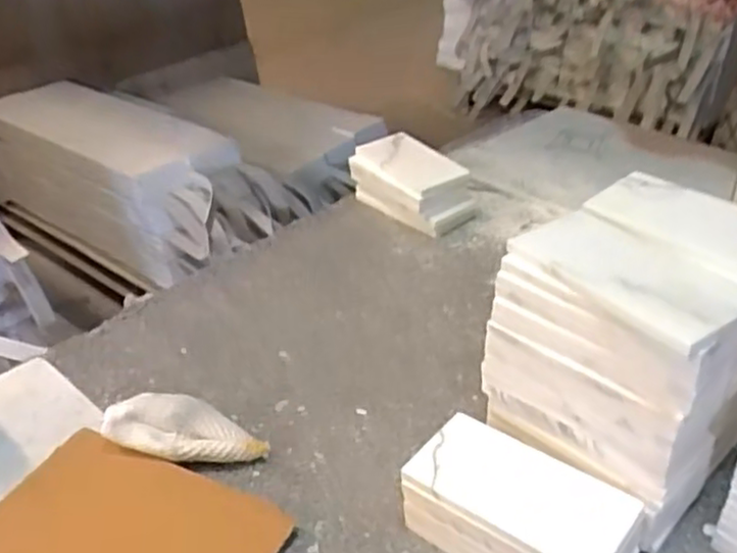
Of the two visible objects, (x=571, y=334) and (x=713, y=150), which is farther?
(x=713, y=150)

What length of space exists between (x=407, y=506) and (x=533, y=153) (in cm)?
68.8

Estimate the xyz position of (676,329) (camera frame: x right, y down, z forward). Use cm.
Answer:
(18.5, 3.2, 44.5)

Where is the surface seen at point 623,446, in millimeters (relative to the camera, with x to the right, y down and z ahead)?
(173, 116, 503)

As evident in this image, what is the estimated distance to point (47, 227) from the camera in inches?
88.31

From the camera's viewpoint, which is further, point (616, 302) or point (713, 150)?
point (713, 150)

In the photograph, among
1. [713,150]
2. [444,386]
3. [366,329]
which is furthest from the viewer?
[713,150]

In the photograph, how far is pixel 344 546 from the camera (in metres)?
0.547

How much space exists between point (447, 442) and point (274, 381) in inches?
8.49

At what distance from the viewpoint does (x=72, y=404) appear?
0.679 metres

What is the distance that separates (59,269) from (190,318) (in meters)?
1.775

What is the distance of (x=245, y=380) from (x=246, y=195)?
4.427 feet

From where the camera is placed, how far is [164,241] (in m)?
1.851

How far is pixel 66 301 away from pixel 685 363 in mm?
2344

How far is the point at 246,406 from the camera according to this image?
2.240 ft

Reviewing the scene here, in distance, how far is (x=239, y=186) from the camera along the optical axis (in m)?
1.987

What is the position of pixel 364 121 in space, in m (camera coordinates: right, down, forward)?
(-0.011, -0.494, 2.378)

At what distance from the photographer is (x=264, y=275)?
863 millimetres

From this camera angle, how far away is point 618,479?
1.727 ft

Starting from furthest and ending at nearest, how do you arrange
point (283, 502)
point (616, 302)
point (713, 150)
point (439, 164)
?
point (713, 150), point (439, 164), point (283, 502), point (616, 302)

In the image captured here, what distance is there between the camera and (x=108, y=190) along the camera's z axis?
193.5 cm

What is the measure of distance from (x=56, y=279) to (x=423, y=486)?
7.089 ft
